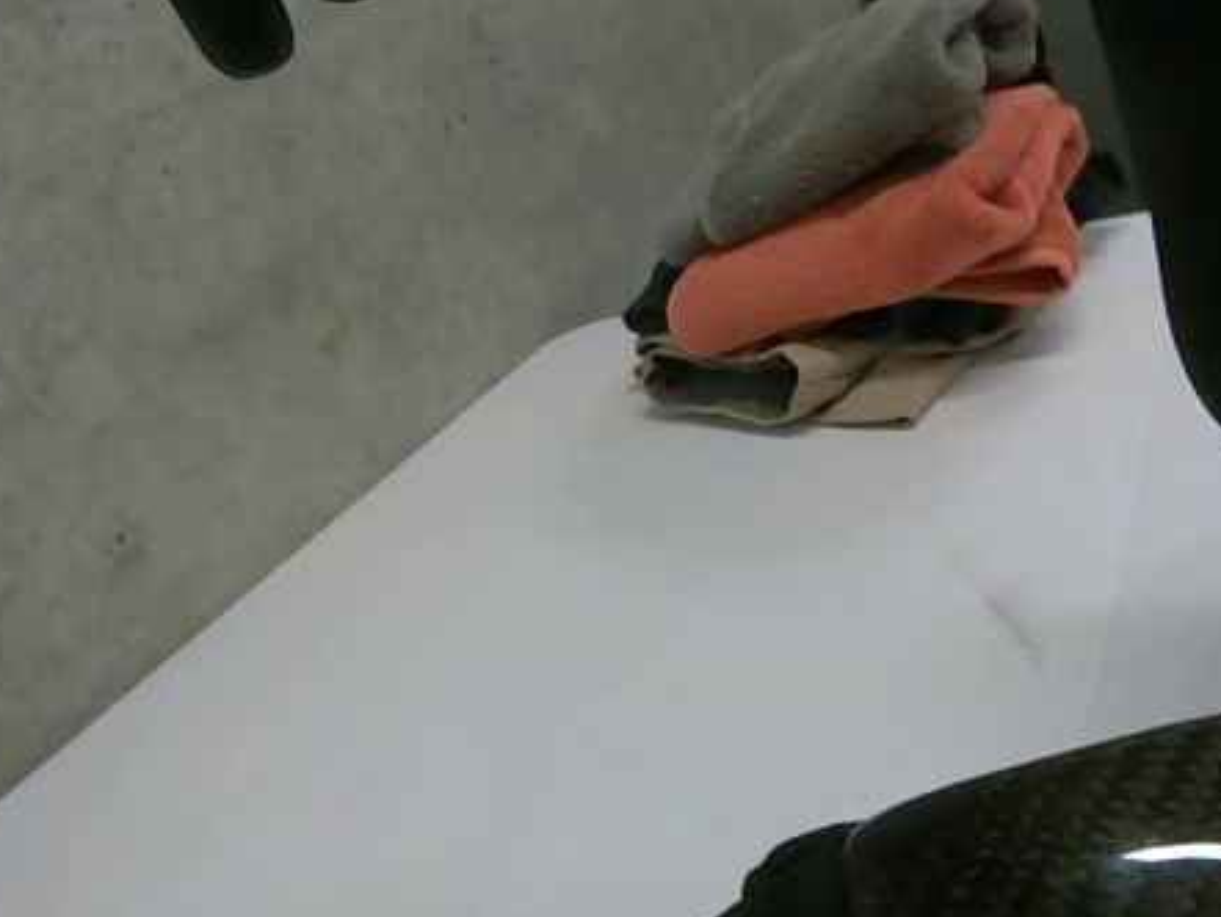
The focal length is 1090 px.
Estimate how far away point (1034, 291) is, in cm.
54.9
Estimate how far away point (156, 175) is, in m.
0.694
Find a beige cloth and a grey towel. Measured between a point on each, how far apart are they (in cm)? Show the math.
Beige cloth: at (827, 382), depth ~ 58.5 cm
Grey towel: at (890, 87), depth ~ 54.5 cm
Gap across the image ~ 15.3 cm
Depth gap = 58.5 - 54.5 = 4.0 cm
Total distance = sqrt(gap across the image**2 + depth gap**2) = sqrt(15.3**2 + 4.0**2) = 15.8 cm
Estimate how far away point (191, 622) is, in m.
0.670
